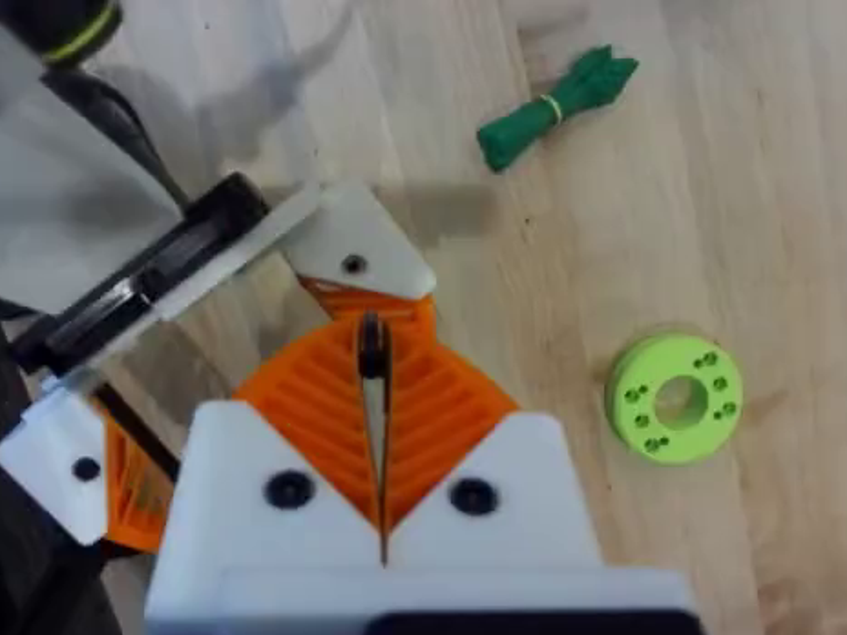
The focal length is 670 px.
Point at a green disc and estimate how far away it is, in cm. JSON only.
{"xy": [674, 429], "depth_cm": 44.8}
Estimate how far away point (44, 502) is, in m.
0.25
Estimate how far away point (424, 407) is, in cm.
16.8
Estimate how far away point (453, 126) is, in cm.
41.7
